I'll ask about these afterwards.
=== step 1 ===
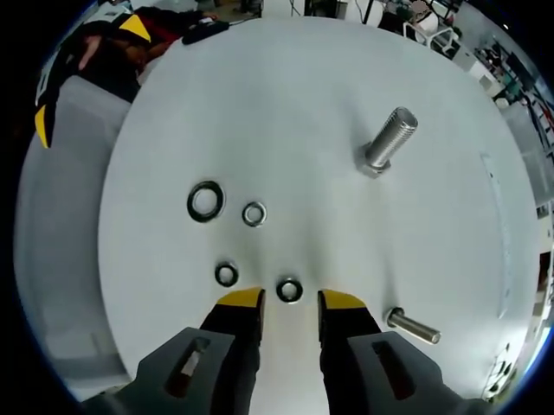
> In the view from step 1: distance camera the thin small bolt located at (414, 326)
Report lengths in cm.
Approximately 8.2 centimeters.
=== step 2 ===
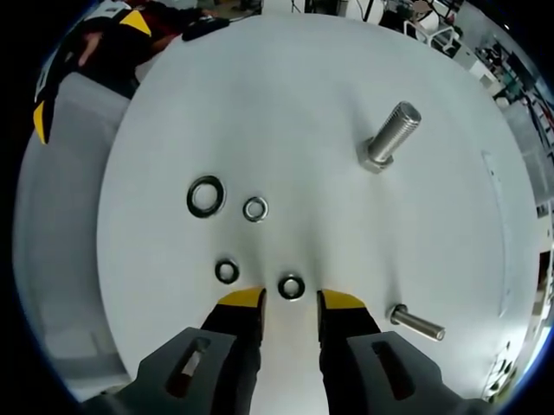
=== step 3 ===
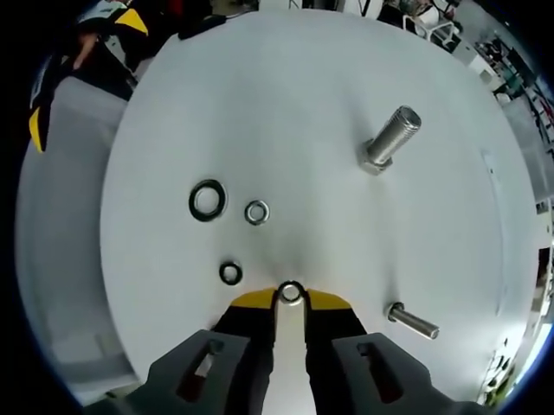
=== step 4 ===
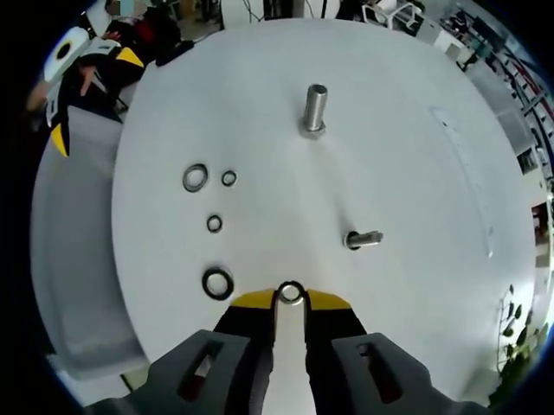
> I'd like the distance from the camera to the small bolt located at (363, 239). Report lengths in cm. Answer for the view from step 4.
Approximately 13.7 centimeters.
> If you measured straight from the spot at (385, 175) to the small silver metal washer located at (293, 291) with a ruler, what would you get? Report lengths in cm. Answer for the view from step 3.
Approximately 12.4 centimeters.
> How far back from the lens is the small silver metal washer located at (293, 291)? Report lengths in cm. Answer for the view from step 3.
Approximately 12.3 centimeters.
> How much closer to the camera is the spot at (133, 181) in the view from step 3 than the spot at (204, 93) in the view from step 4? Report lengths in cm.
7.8 centimeters.
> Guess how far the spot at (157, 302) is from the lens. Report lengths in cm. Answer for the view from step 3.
Approximately 12.3 centimeters.
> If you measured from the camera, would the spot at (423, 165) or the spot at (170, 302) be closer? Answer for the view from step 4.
The spot at (170, 302).
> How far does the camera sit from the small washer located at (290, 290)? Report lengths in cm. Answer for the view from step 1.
Approximately 12.4 centimeters.
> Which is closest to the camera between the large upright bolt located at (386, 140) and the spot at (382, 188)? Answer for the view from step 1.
The large upright bolt located at (386, 140).
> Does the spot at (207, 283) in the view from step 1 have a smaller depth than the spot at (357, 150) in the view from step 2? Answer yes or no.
Yes.
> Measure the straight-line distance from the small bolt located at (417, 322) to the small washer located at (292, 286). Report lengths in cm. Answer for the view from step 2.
Approximately 9.5 centimeters.
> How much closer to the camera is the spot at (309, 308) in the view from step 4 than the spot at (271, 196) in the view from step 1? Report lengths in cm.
5.5 centimeters.
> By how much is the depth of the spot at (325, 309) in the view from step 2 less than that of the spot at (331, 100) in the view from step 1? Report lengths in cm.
8.6 centimeters.
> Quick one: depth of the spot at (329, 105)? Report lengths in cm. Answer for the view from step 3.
Approximately 15.8 centimeters.
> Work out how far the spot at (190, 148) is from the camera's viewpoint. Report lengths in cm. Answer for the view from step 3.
Approximately 15.0 centimeters.
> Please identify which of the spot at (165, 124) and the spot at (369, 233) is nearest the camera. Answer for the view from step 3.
The spot at (369, 233).
